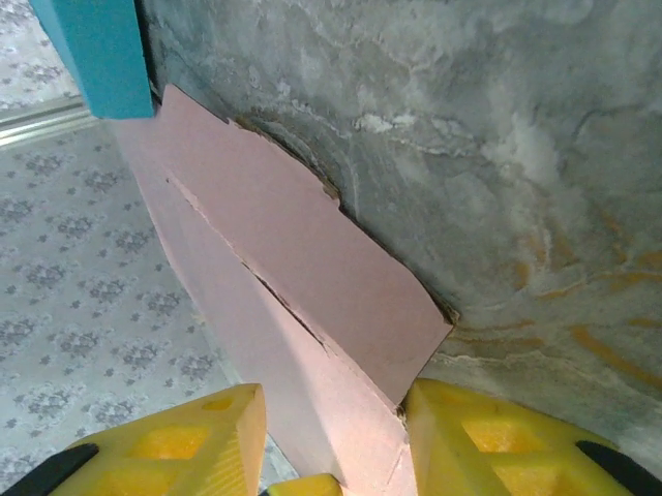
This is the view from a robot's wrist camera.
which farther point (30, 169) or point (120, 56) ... point (30, 169)
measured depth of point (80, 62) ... 0.166 m
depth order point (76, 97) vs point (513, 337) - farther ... point (76, 97)
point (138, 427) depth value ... 0.071 m
